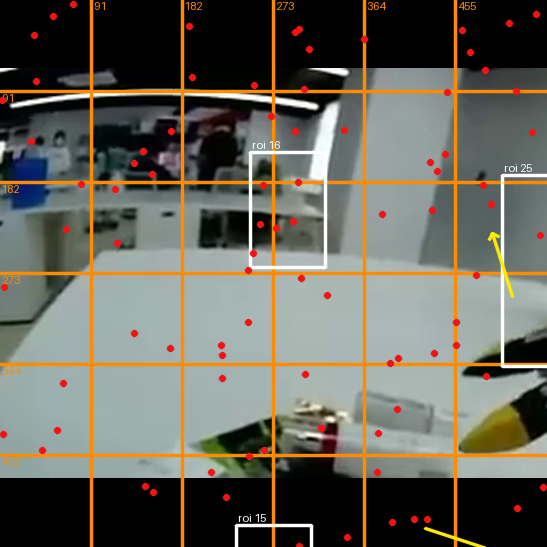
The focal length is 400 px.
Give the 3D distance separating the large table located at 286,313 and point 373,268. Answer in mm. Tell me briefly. Straight line: 526 mm.
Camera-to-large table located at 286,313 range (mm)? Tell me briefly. Looks like 702 mm.
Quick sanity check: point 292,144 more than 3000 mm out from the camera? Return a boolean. true
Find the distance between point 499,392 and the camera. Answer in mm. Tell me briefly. About 477 mm from the camera.
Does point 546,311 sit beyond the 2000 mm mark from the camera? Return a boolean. false
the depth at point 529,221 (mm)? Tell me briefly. Roughly 2507 mm from the viewpoint.
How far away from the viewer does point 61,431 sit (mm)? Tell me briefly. Its depth is about 339 mm.
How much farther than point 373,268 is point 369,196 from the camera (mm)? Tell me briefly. Point 369,196 is farther by 1682 mm.
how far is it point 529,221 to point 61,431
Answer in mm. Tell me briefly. Roughly 3049 mm in a straight line.
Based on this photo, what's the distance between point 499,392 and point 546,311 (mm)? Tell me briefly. My estimate is 695 mm.
